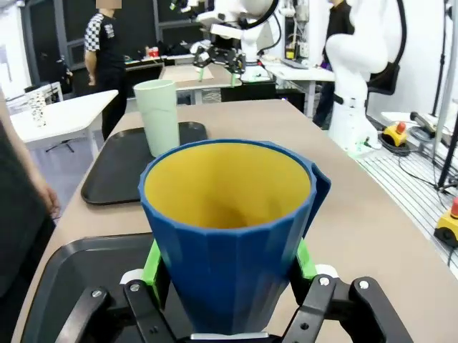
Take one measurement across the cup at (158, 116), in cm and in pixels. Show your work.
Physical span ≈ 7.4 cm
Edge pixels: (142, 121), (176, 112)
Span in pixels = √((176 − 142)² + (121 − 112)²) = 35 px
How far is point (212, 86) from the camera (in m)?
1.665
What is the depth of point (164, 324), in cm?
7.5
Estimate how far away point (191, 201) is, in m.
0.135
